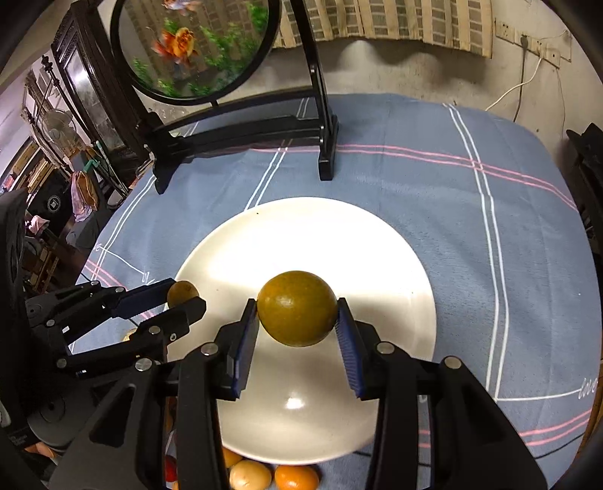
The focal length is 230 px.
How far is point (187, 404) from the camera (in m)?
0.048
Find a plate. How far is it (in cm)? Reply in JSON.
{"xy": [298, 412], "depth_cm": 15.9}
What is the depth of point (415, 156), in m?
0.273
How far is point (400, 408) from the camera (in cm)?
4.8
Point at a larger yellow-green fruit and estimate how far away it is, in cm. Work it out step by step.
Location: (296, 303)
Endpoints: (264, 327), (331, 290)
Span in pixels = sqrt((331 - 264)^2 + (327 - 290)^2) = 77 px
Real span: about 3.8 cm
Depth = focal length * real span / span in pixels = 230 * 3.8 / 77 = 11.4 cm
